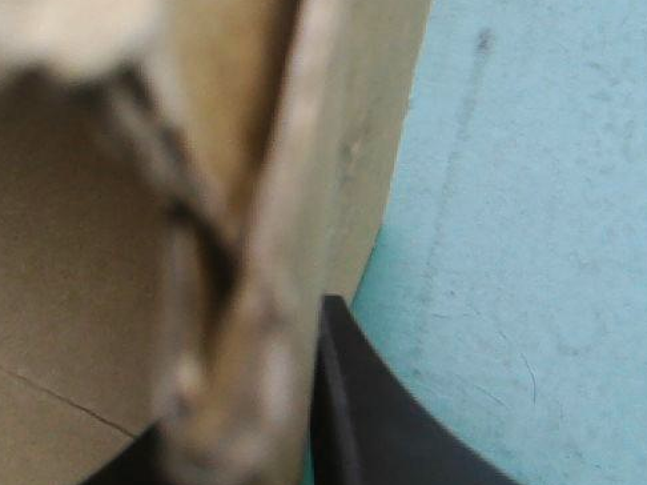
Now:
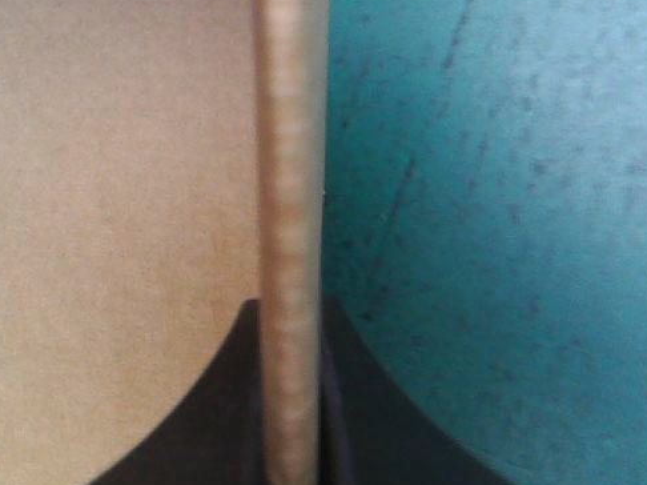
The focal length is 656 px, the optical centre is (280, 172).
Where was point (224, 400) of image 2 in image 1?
on the gripper
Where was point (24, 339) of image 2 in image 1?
out of view
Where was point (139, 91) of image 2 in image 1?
out of view
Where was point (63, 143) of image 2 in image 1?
out of view
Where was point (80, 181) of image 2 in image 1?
out of view
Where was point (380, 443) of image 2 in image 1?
on the gripper
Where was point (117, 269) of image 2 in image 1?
out of view
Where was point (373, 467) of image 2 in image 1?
on the gripper
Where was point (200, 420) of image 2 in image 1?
on the gripper
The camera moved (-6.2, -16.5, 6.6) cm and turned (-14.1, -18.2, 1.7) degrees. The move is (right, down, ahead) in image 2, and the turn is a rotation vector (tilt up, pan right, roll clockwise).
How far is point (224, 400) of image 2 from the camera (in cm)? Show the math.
Same point in image 1: it moves with the camera, so can't triangulate
Depth: about 8.4 cm
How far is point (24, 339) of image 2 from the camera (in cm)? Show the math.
Same point in image 1: out of view, so can't triangulate
Depth: about 19.1 cm
